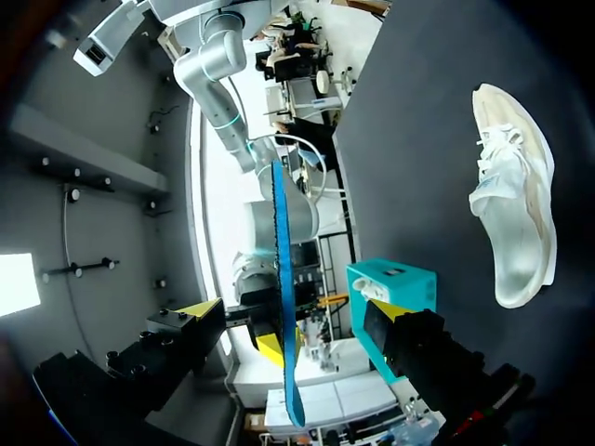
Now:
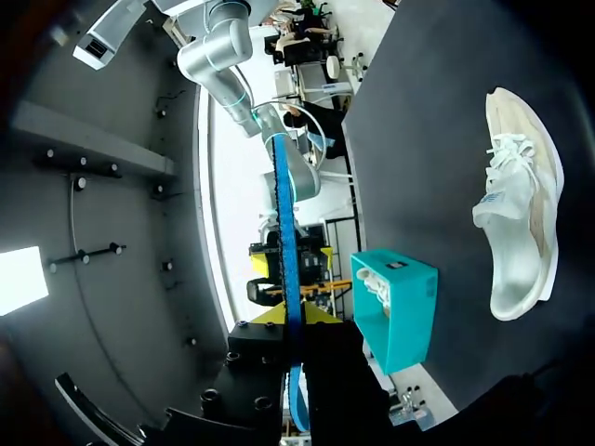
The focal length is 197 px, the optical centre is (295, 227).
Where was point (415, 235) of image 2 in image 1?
[410, 241]
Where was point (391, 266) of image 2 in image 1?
[388, 273]
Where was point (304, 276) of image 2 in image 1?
[298, 292]
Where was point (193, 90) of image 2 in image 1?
[186, 106]
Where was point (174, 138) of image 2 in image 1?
[166, 154]
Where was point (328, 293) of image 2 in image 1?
[323, 308]
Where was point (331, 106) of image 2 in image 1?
[321, 121]
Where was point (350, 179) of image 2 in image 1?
[341, 194]
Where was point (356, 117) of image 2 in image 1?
[347, 129]
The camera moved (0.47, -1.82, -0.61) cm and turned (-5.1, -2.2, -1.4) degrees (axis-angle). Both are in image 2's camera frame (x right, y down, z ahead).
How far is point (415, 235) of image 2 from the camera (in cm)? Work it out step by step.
Same point in image 1: (410, 241)
Lens distortion: too large to triangulate
Estimated depth: about 48.2 cm
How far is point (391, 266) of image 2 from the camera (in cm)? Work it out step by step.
Same point in image 1: (388, 273)
Lens distortion: too large to triangulate
Estimated depth: about 49.0 cm
